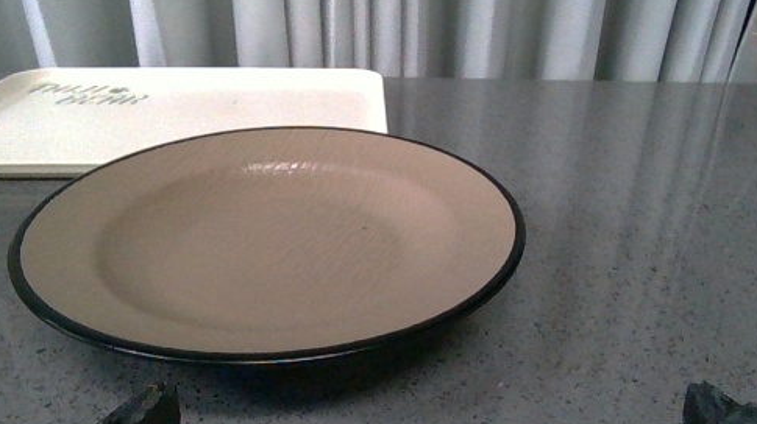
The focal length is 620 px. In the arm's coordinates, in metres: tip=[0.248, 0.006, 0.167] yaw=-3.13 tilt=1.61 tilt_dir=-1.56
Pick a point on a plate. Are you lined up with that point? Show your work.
Plate: pixel (281, 245)
Going straight down, the gripper lands: below the image
Gap right in the image ≈ -0.055 m
Gap up in the image ≈ 0.207 m
Image right, in the arm's axes = (cos(yaw), sin(yaw)) = (cos(-3.13), sin(-3.13)) = (-1.000, -0.012)
Image up, in the arm's axes = (-sin(yaw), cos(yaw)) = (0.012, -1.000)
Move = gap right × image right + gap up × image up = -0.055 × (-1.000, -0.012) + 0.207 × (0.012, -1.000) = (0.057, -0.206) m
Target = tip + move = (0.248, 0.006) + (0.057, -0.206) = (0.305, -0.200) m
Distance to move = √(0.057² + (-0.206)²) = 0.214 m
Lined up (within 0.02 m)? 0.214 ≥ 0.02, so no
